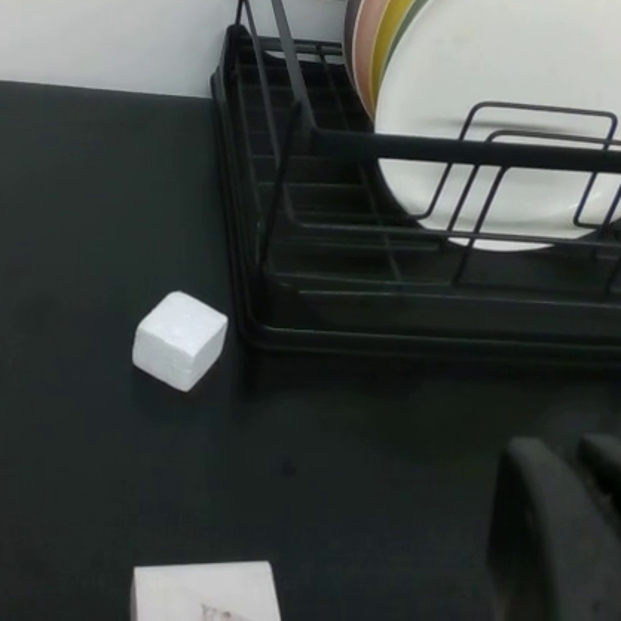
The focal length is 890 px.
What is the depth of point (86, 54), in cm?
69.5
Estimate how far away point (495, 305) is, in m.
0.502
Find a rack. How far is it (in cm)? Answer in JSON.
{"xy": [339, 272], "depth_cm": 53.1}
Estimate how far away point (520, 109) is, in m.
0.557
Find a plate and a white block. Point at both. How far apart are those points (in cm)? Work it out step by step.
Plate: pixel (574, 15), depth ≈ 52.9 cm
White block: pixel (179, 342), depth ≈ 44.6 cm
Offset in the image plane ≈ 29.4 cm
Depth offset = 52.9 − 44.6 = 8.3 cm
Straight-line distance = √(offset in the image plane² + depth offset²) = √(29.4² + 8.3²) = 30.5 cm
